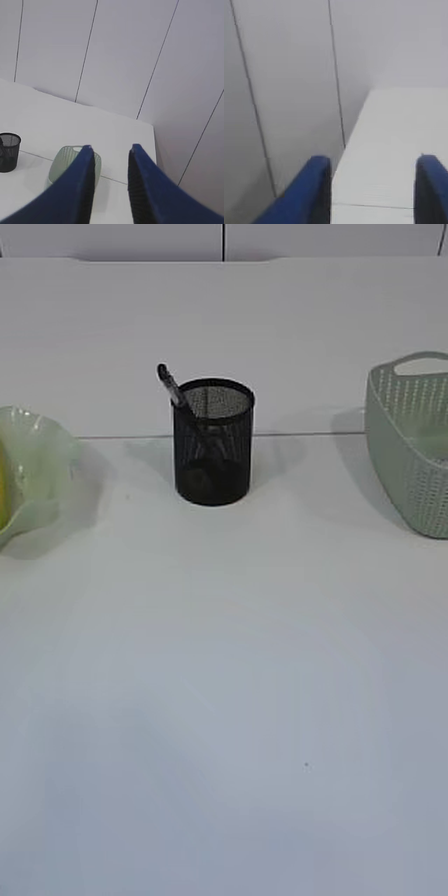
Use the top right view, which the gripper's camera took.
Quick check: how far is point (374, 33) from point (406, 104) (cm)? Best guess: 25.7 cm.
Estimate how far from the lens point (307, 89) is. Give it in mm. Close to 1504 mm.
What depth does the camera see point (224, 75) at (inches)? About 56.2 in from the camera.
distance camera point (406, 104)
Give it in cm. The depth is 129.8 cm.
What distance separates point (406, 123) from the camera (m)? Point (406, 123) sits about 1.199 m away.
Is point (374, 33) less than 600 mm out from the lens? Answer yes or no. no
